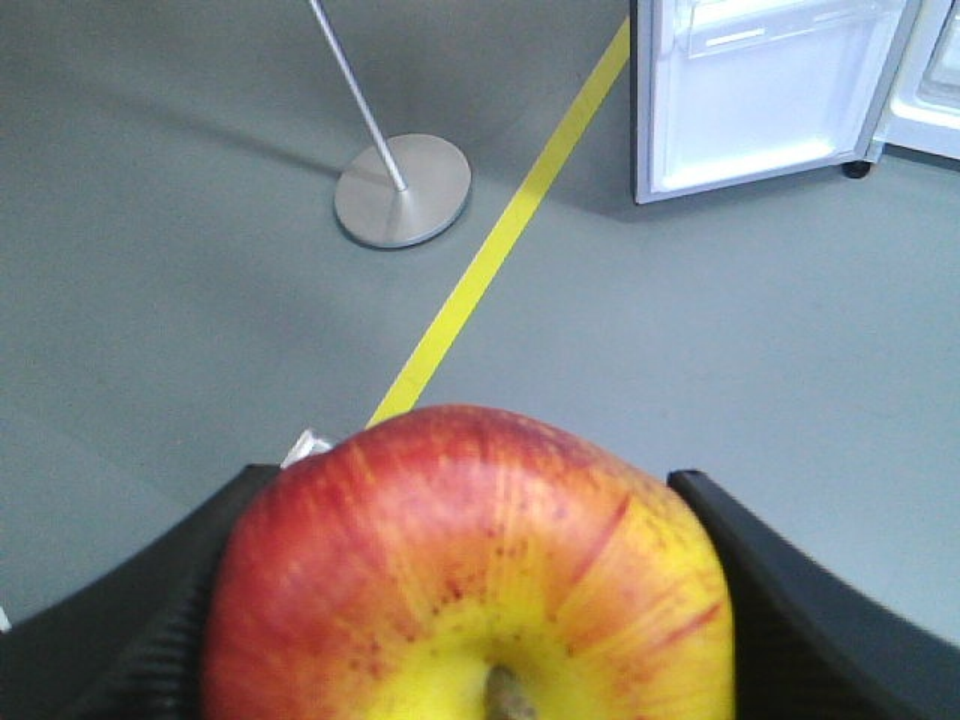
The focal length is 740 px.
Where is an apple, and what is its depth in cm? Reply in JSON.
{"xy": [468, 563], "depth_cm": 8.7}
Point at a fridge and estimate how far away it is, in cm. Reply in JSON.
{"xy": [755, 89], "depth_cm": 110.0}
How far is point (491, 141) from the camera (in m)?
1.531
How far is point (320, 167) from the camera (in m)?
1.590
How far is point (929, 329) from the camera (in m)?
1.147
